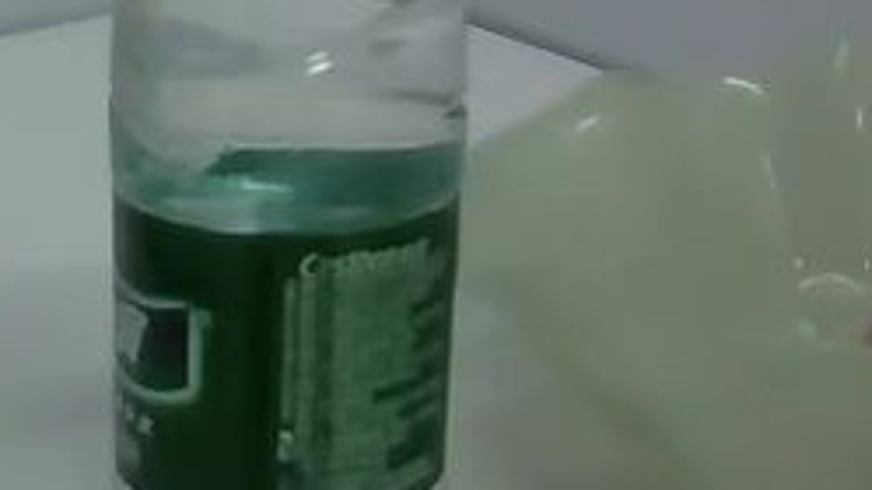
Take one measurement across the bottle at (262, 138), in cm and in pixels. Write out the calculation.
Real span: about 5.9 cm
Endpoints: (113, 138), (464, 138)
Span in the image = 464 - 113 = 351 px
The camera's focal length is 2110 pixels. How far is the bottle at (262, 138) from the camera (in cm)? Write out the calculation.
Depth = focal length * real span / span in the image = 2110 * 5.9 / 351 = 35.5 cm
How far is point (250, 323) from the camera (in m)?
0.35
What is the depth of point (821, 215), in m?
0.55
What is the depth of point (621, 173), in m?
0.54
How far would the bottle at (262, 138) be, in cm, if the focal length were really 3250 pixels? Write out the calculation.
Depth = focal length * real span / span in the image = 3250 * 5.9 / 351 = 54.6 cm
